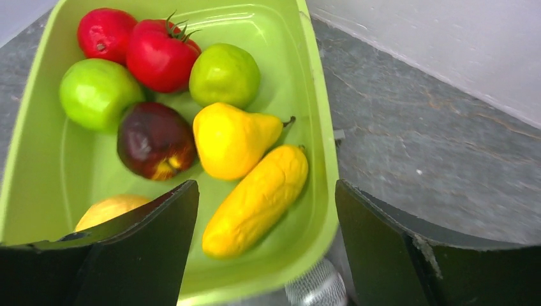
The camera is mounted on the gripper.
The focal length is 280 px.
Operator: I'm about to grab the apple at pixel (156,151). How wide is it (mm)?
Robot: ~73 mm
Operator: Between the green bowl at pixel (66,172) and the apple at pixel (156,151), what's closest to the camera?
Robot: The apple
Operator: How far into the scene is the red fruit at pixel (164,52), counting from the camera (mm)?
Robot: ~275 mm
